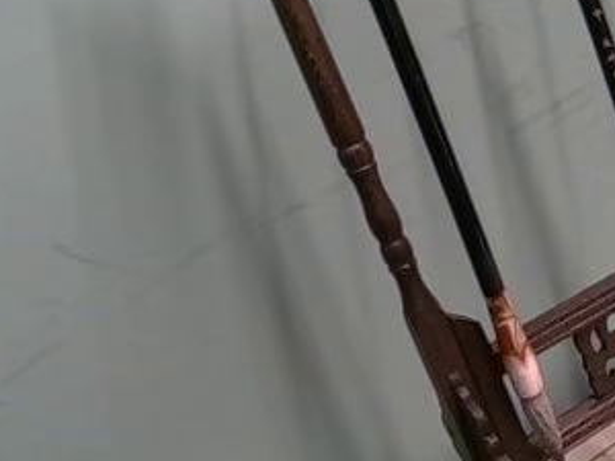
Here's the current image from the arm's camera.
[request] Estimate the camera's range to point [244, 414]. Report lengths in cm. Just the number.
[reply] 39.3
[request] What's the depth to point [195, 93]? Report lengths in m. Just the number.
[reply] 0.358
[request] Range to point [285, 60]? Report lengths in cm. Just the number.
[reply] 36.3
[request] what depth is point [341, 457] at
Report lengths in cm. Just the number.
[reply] 40.9
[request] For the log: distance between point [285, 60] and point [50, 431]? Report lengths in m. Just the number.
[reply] 0.195
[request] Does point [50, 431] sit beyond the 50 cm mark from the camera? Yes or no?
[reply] No
